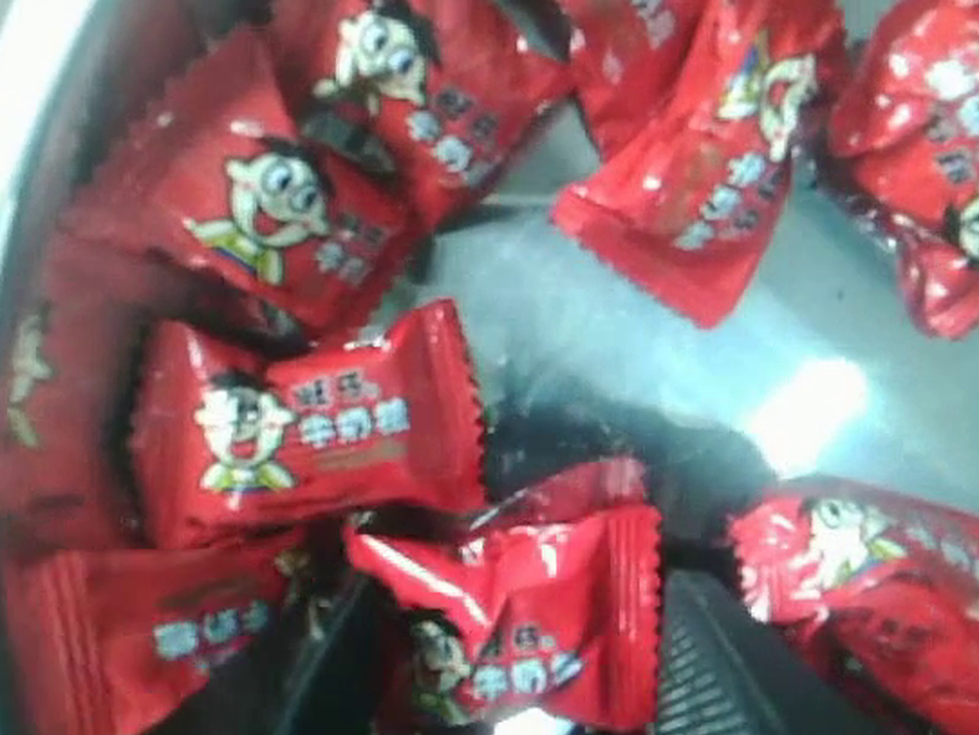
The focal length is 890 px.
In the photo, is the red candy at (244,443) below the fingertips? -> No
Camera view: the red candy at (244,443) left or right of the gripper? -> Left
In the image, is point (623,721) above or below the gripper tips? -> Below
